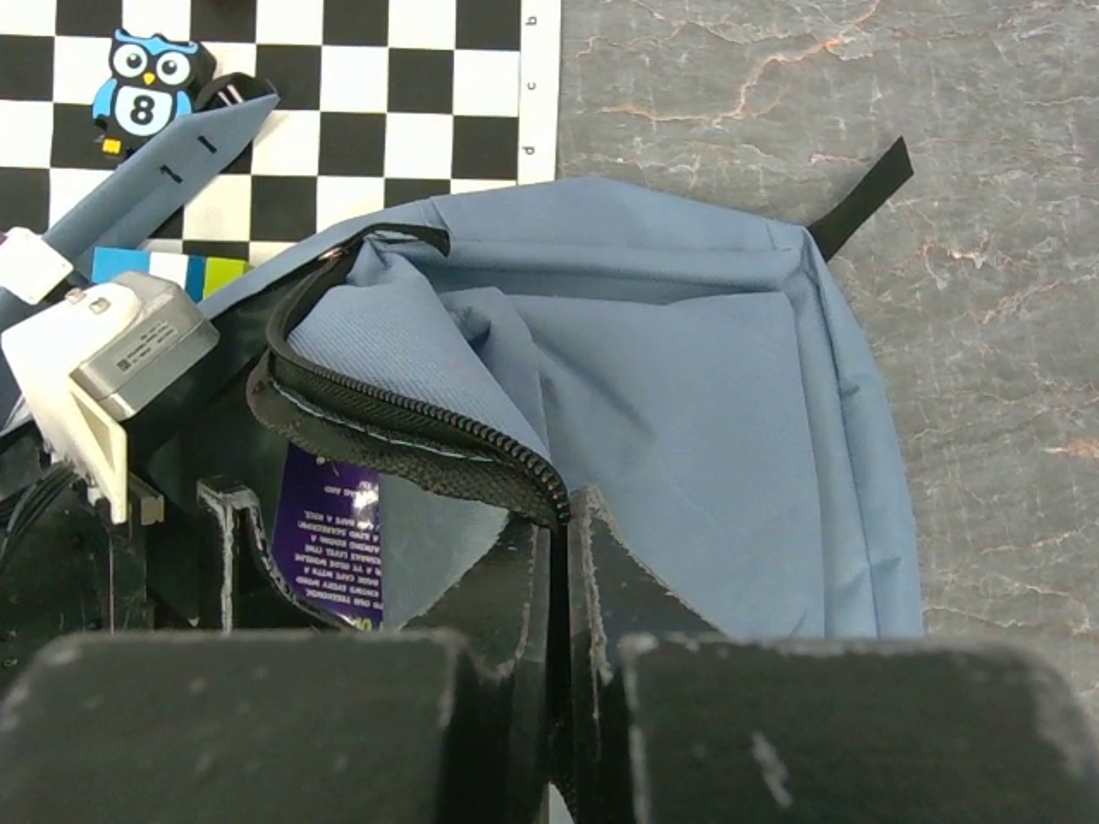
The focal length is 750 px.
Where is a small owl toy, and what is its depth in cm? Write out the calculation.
Location: (162, 67)
Opposite edges: (104, 84), (191, 111)
Size in the image = √((191 − 104)² + (111 − 84)²) = 91 px
Actual size ≈ 4.9 cm
Depth = focal length × actual size ÷ size in the image = 750 × 4.9 ÷ 91 = 40.4 cm
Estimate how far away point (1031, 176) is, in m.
0.422
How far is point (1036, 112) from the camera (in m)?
0.423
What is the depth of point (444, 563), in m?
0.314
